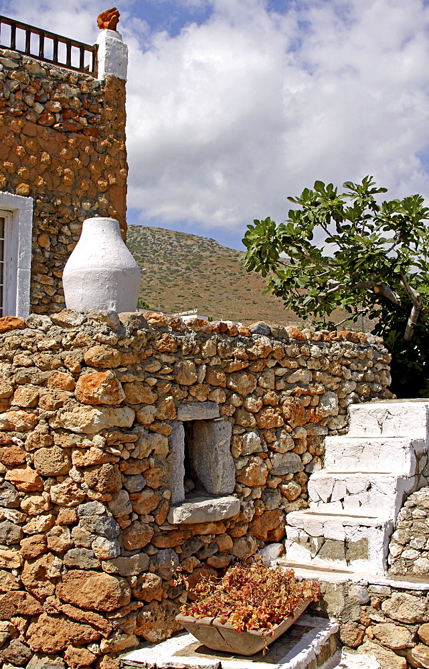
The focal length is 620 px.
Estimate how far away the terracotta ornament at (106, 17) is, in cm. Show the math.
Edges: (114, 7), (114, 31)
Real span: about 27.7 cm
Apparent span = 31 - 7 = 24 px
Distance = focal length * real span / apparent span = 620 * 27.7 / 24 = 715.6 cm
